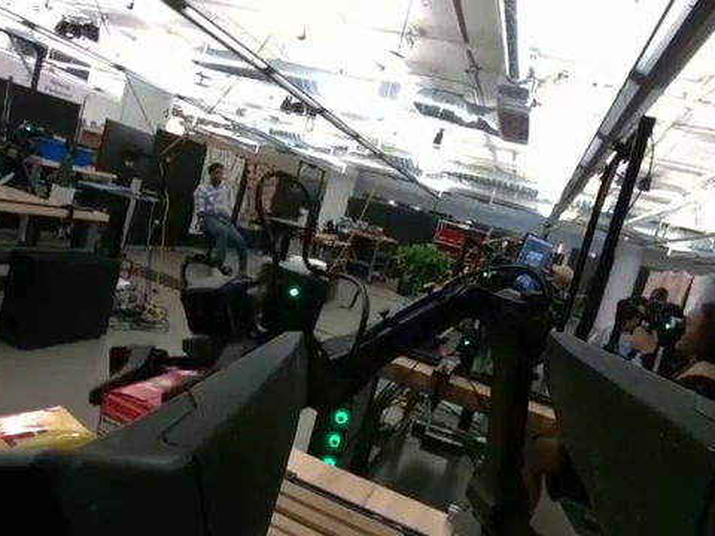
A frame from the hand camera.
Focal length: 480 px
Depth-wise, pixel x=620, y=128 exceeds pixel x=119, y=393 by 254.8cm.
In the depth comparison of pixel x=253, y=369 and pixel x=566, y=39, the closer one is pixel x=253, y=369.
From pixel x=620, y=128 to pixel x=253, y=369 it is 339.9cm.
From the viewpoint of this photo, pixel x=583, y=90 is 408.1cm away.
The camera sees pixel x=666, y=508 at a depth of 6.5cm.
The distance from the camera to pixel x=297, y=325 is 48.5cm.
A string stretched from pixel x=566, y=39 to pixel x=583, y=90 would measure 77.1cm.
